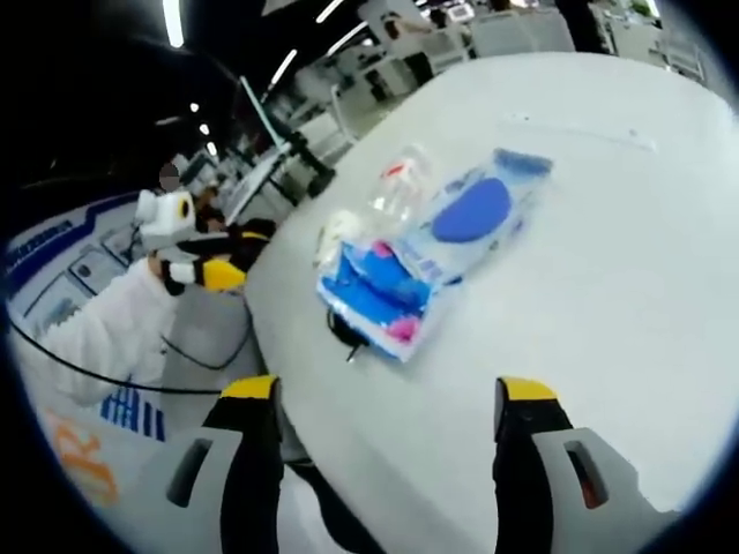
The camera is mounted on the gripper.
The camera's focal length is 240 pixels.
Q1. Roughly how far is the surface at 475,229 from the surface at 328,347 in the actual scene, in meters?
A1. 0.226

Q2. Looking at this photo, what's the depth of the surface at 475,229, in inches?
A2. 9.8

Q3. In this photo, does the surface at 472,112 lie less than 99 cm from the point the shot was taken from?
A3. yep

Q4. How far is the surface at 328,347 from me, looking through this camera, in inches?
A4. 11.6

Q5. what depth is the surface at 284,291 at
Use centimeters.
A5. 43.6

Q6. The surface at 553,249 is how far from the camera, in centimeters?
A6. 19.5

